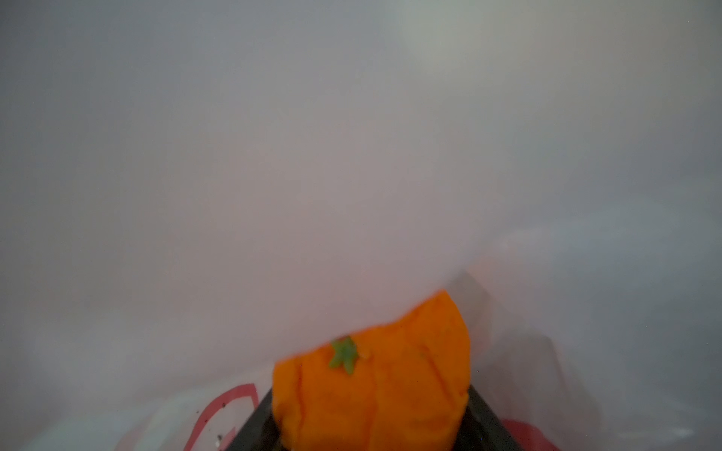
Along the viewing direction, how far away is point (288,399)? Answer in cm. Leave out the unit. 6.7
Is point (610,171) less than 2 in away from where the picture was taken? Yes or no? No.
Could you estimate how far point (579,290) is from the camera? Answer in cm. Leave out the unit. 9.6
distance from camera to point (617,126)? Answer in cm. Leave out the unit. 11.8
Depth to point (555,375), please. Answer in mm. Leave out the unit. 89
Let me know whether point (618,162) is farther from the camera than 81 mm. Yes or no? Yes.
